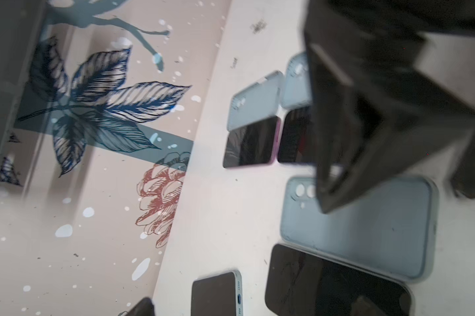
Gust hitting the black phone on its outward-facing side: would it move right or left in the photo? left
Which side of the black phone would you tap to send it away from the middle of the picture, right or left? left
